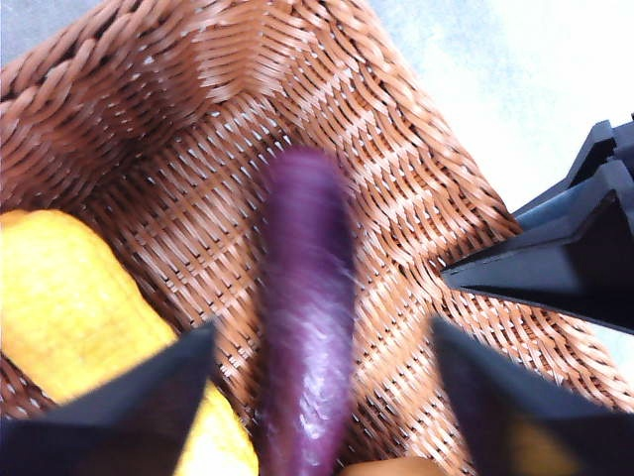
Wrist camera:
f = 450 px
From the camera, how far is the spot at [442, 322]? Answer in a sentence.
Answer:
The camera is separated from the spot at [442, 322] by 10.6 centimetres.
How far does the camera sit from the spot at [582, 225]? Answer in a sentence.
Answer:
The camera is separated from the spot at [582, 225] by 15.8 centimetres.
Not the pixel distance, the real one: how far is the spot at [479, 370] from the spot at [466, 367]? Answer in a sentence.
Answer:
A straight line from the spot at [479, 370] to the spot at [466, 367] would be 0.5 centimetres long.
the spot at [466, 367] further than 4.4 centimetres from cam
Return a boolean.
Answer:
true
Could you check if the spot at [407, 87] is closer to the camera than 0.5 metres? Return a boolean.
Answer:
true
